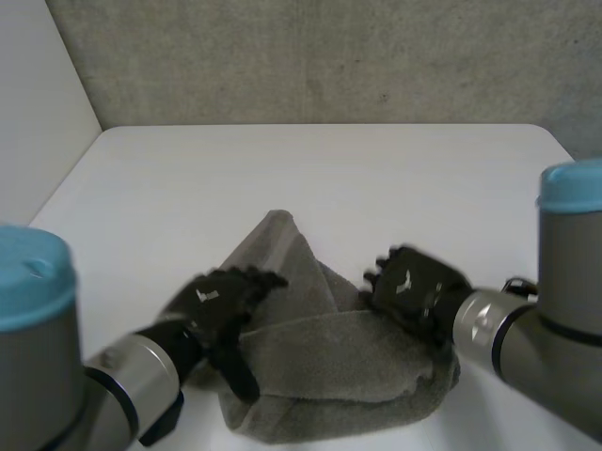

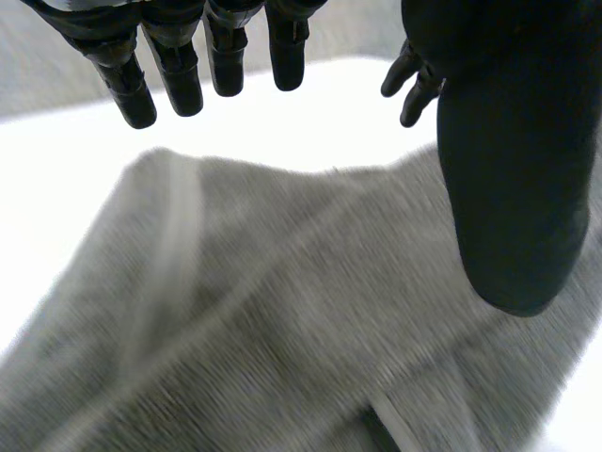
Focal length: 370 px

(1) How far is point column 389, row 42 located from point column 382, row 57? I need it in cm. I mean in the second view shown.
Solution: approx 4.4 centimetres
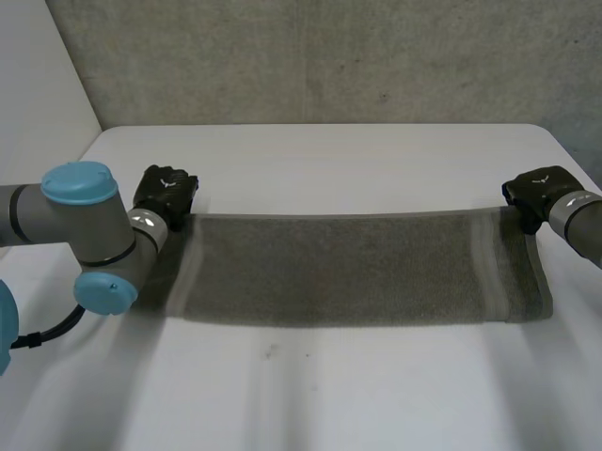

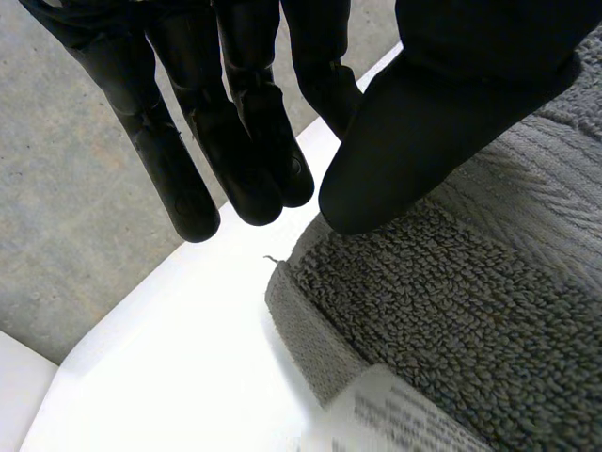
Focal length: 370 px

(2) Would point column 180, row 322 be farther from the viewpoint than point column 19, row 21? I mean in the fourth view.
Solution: no
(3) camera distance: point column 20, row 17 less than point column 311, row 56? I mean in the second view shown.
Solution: yes
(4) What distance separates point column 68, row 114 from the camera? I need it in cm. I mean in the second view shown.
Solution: I'd say 64.0 centimetres.
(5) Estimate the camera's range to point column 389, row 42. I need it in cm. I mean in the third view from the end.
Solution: Estimated at 105.7 centimetres.
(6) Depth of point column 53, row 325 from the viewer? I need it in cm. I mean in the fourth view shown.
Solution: Estimated at 50.5 centimetres.
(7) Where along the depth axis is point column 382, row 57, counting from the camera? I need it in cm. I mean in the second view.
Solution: The depth is 106.6 centimetres.
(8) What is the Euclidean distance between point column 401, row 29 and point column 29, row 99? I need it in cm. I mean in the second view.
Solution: My estimate is 93.9 centimetres.
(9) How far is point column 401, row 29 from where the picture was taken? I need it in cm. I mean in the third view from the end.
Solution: It's roughly 105.9 centimetres from the lens.
